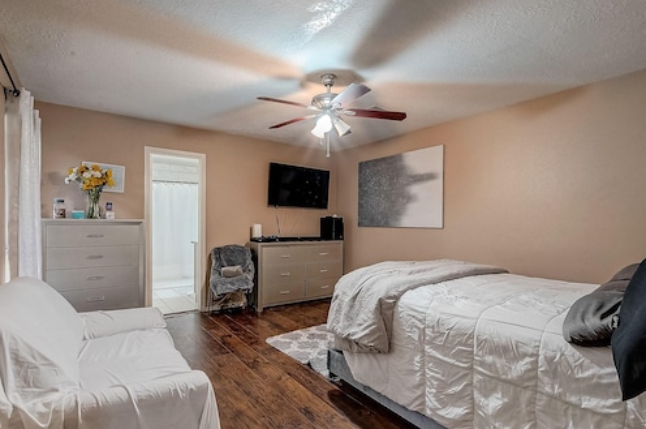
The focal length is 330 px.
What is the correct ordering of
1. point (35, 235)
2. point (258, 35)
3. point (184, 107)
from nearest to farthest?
point (258, 35), point (35, 235), point (184, 107)

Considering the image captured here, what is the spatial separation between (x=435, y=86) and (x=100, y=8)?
2.52 meters

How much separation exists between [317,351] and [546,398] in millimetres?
1997

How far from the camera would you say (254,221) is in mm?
4922

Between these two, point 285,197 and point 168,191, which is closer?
point 285,197

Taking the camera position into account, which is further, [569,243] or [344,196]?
[344,196]

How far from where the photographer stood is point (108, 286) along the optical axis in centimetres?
341

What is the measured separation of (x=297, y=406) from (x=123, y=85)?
10.0 ft

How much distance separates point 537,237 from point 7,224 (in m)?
4.39

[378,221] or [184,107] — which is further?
[378,221]

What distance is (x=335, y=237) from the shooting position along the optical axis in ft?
17.4

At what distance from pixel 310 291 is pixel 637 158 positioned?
385 cm

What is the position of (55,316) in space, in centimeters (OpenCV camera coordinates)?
(-143, 55, 175)

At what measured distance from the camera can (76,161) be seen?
11.9 feet

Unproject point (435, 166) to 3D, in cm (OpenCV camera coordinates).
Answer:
(141, -59, 415)

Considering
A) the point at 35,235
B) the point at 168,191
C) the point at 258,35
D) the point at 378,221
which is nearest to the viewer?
the point at 258,35

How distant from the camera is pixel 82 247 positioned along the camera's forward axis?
3290mm

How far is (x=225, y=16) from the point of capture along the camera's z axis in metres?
2.01

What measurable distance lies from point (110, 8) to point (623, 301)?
293 centimetres

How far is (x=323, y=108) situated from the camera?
2.90 meters

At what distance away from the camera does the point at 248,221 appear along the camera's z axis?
4864mm

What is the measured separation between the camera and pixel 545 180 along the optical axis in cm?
318

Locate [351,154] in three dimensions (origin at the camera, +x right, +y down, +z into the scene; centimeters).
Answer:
(46, -96, 543)
